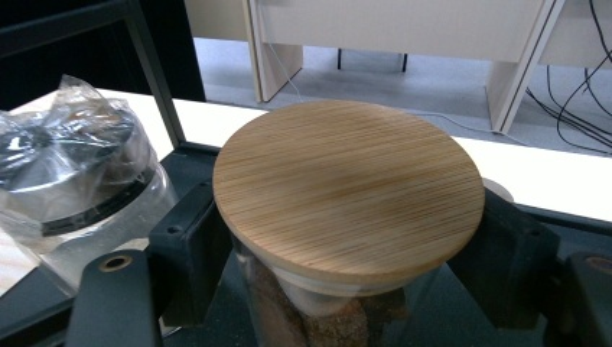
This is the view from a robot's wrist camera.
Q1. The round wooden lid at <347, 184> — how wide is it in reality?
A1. 5.5cm

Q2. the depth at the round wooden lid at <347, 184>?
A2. 6.4cm

